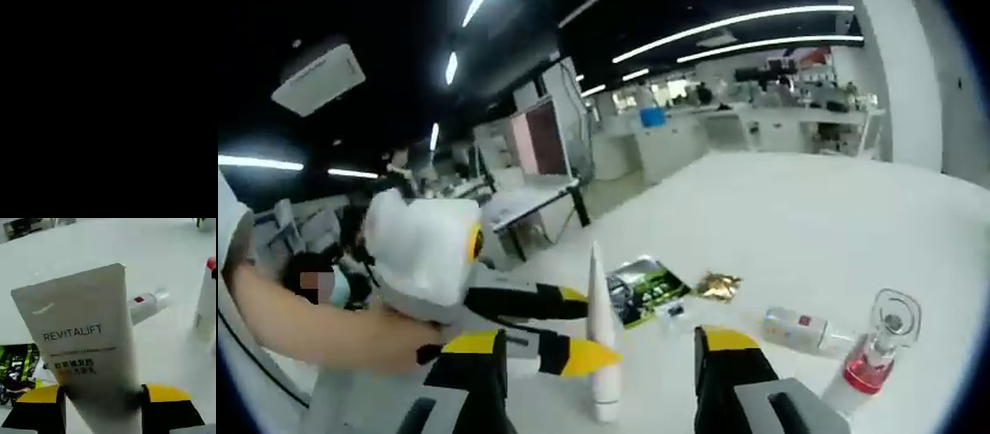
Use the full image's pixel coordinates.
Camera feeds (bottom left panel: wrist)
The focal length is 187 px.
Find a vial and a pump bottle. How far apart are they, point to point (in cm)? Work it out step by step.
Vial: at (145, 303), depth ≈ 32.4 cm
Pump bottle: at (211, 292), depth ≈ 22.4 cm
Gap in the image plane ≈ 7.3 cm
Depth gap = 32.4 − 22.4 = 10.0 cm
Straight-line distance = √(gap in the image plane² + depth gap²) = √(7.3² + 10.0²) = 12.4 cm
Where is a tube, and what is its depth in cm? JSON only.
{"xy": [85, 344], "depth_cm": 8.3}
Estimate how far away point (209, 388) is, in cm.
19.8
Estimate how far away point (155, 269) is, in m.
0.481
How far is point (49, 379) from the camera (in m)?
0.238
